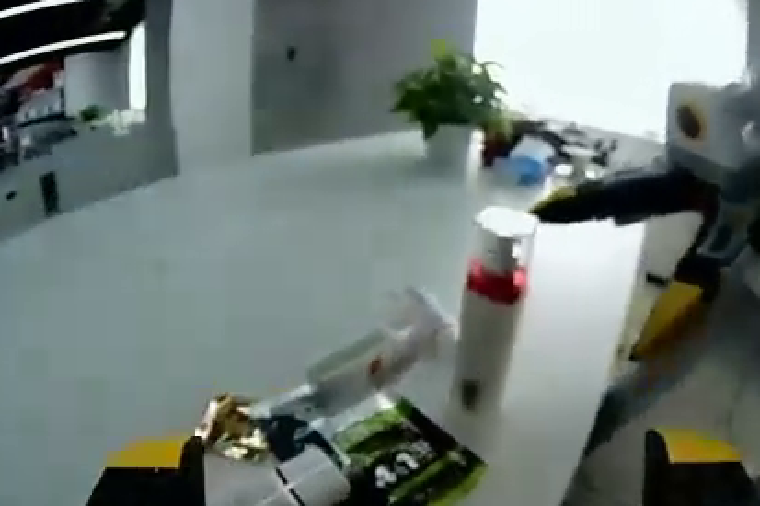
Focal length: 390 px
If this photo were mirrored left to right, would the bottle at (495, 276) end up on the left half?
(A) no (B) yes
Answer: B
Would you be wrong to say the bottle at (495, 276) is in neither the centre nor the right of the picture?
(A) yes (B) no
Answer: A
